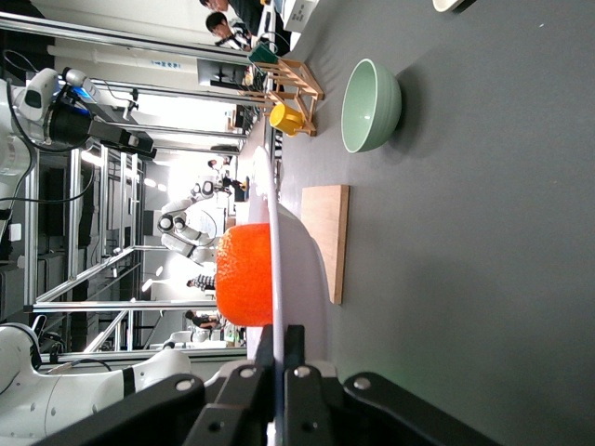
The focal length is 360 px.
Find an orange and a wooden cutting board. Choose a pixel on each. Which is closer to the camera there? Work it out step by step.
Orange: pixel (244, 279), depth ≈ 18.1 cm
Wooden cutting board: pixel (325, 203), depth ≈ 79.3 cm
Compare the depths: 18.1 < 79.3
Answer: orange
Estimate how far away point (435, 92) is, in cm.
43.1
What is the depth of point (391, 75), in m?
0.49
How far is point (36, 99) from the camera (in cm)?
59.7
